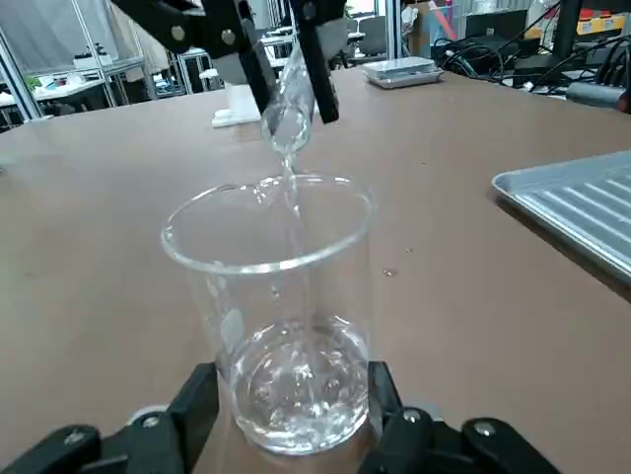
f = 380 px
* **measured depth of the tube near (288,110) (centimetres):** 18
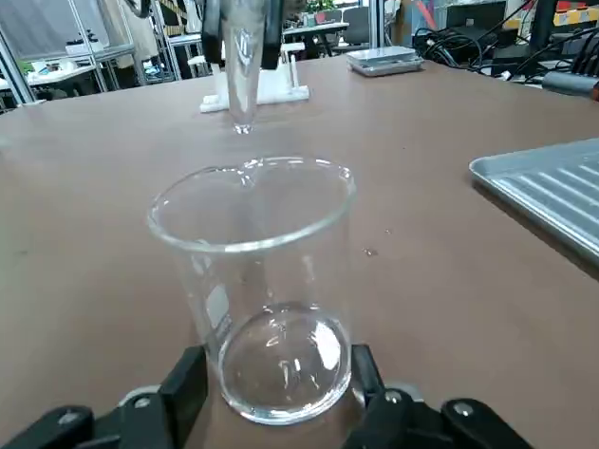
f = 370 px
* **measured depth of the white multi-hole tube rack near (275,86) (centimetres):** 73
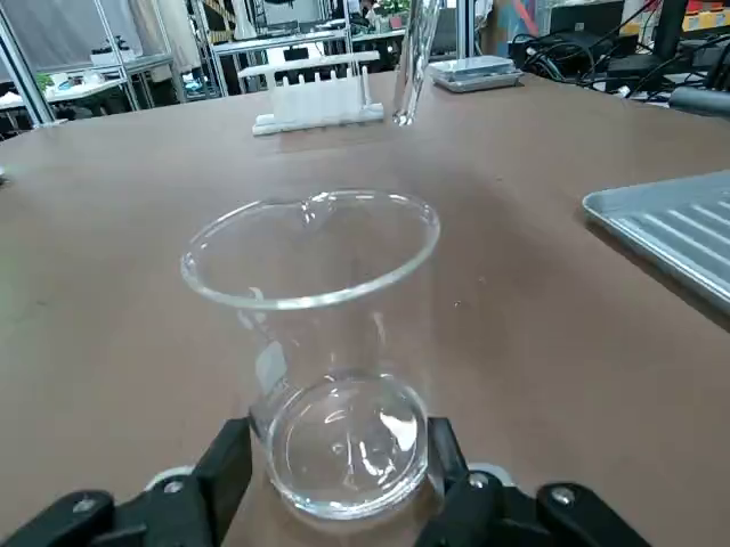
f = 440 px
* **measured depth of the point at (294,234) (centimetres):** 18
